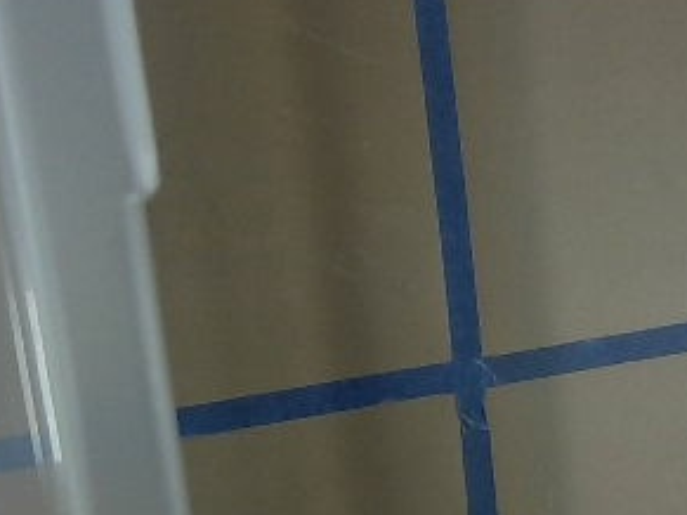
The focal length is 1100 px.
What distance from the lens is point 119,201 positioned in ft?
1.050

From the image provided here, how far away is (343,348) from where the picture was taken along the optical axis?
339mm

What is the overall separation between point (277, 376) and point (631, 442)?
0.123 metres

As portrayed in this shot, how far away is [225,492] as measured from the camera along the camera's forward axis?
336mm

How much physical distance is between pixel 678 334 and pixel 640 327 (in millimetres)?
14

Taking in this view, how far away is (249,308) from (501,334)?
8.2 cm

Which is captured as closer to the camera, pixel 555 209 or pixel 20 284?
pixel 20 284

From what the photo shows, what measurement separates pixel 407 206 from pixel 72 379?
0.371 feet

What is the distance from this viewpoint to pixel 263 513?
0.339 metres

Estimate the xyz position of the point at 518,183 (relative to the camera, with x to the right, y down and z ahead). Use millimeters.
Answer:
(55, -23, 346)

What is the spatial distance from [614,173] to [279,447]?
0.452ft

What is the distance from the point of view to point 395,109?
13.20 inches

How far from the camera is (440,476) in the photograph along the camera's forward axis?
0.351 metres

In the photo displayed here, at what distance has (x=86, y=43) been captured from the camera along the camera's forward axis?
1.029 feet

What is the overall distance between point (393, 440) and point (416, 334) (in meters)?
0.035

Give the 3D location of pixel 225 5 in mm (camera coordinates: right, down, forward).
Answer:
(-34, -73, 321)

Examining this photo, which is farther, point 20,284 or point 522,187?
point 522,187

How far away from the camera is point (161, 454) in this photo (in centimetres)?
33.0

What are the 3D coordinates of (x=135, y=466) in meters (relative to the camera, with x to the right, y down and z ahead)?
(-0.063, 0.063, 0.329)

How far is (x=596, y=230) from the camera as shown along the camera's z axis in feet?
1.160
